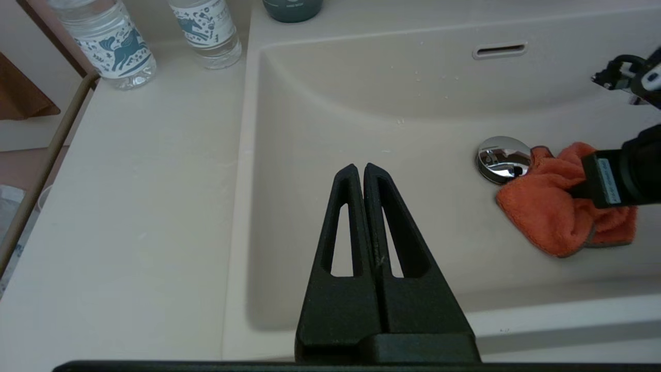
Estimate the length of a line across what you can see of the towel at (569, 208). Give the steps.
Actual span ≈ 12.2 cm
Opposite edges: (532, 156), (597, 247)
Apparent span = sqrt((597 - 532)^2 + (247 - 156)^2) = 112 px
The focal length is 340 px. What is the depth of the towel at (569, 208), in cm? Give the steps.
Distance from the camera = focal length * actual span / apparent span = 340 * 12.2 / 112 = 37.0 cm
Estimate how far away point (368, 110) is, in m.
0.450
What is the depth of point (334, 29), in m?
0.399
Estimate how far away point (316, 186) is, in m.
0.384
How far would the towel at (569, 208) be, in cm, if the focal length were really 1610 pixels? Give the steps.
Distance from the camera = focal length * actual span / apparent span = 1610 * 12.2 / 112 = 175.4 cm
